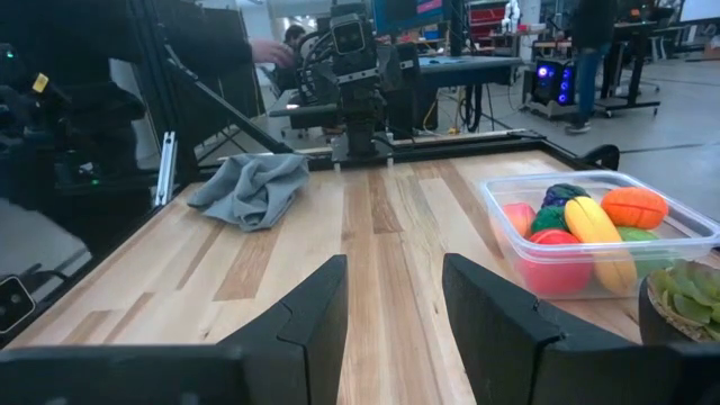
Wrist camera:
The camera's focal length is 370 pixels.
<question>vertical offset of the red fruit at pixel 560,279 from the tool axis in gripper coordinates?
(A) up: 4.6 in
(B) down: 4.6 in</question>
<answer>(B) down: 4.6 in</answer>
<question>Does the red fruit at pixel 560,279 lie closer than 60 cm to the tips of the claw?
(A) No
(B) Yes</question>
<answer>(B) Yes</answer>
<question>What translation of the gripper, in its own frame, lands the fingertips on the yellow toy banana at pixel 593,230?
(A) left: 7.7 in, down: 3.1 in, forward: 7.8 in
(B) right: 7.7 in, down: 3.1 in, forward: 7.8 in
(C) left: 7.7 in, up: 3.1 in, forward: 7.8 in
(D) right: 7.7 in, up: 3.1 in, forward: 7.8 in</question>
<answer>(B) right: 7.7 in, down: 3.1 in, forward: 7.8 in</answer>
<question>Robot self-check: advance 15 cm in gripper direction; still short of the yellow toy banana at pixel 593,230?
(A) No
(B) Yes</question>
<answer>(B) Yes</answer>
